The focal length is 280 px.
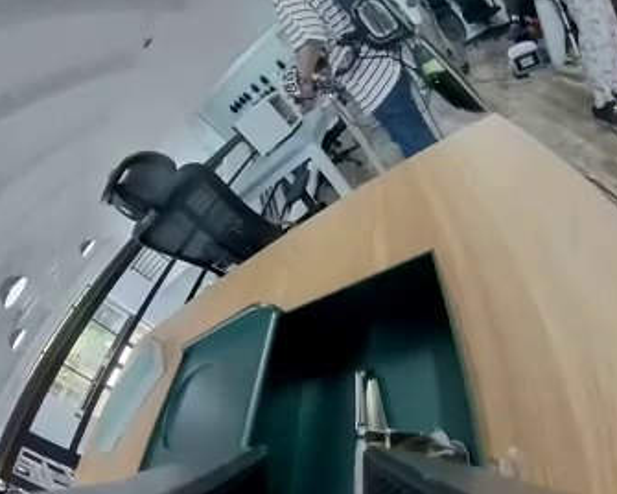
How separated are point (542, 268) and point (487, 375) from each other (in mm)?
87

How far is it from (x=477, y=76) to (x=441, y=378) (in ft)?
11.631

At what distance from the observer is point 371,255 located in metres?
0.302

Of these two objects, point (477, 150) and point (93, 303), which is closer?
point (477, 150)

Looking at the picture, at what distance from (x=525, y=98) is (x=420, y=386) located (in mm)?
2557

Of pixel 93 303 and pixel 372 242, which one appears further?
pixel 93 303

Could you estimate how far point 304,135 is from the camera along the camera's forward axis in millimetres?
1372

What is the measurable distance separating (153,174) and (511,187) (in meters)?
0.914

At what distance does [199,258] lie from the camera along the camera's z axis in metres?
1.109

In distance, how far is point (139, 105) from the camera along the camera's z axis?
508.9cm

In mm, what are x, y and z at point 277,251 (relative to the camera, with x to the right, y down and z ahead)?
(-56, 7, 499)

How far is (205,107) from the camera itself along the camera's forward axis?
627.6cm

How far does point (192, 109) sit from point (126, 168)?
6.109m

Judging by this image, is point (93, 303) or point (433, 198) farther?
point (93, 303)

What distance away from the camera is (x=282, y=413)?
16.4cm

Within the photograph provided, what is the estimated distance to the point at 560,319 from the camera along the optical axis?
0.419ft

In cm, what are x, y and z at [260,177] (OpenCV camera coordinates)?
(-23.2, -34.1, 137.5)

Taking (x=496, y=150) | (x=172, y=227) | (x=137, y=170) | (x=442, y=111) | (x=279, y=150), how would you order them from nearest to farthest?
1. (x=496, y=150)
2. (x=137, y=170)
3. (x=172, y=227)
4. (x=279, y=150)
5. (x=442, y=111)

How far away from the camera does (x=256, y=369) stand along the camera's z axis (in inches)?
6.71

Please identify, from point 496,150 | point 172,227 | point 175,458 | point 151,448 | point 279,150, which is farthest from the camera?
point 279,150

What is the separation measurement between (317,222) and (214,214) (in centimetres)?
56.4

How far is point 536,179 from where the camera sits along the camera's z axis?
0.216 meters

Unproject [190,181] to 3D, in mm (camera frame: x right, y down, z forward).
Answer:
(-356, -208, 830)
